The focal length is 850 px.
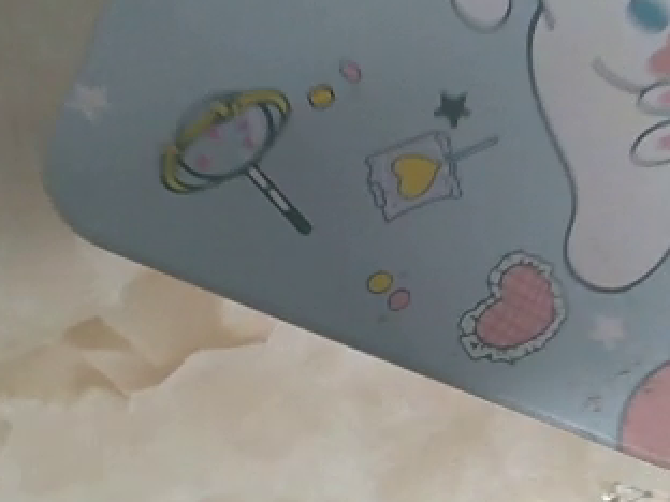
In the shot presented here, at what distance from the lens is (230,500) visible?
20.6 cm

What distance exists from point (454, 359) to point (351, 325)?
1.8 centimetres

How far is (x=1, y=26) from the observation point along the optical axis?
0.642 feet

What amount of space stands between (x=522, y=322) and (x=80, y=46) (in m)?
0.124

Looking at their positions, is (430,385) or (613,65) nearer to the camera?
(613,65)

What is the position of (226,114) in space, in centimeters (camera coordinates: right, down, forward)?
(-1.7, -2.1, 13.0)

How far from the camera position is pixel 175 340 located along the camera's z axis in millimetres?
203

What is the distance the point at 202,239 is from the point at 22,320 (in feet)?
0.285

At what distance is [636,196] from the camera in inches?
5.60

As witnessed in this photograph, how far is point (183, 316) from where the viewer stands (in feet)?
0.668

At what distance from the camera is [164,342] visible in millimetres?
203

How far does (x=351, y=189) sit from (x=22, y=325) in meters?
0.101

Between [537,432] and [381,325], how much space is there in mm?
102

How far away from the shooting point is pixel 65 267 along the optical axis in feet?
0.652

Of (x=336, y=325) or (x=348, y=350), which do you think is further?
(x=348, y=350)

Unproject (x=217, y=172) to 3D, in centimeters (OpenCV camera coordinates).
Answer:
(-1.8, -1.2, 13.0)

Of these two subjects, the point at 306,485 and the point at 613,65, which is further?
the point at 306,485

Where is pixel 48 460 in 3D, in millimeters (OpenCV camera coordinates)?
(-66, 48, 198)

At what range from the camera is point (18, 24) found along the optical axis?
0.196m

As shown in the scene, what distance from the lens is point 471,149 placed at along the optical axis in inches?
5.39

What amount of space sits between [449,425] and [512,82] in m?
0.106
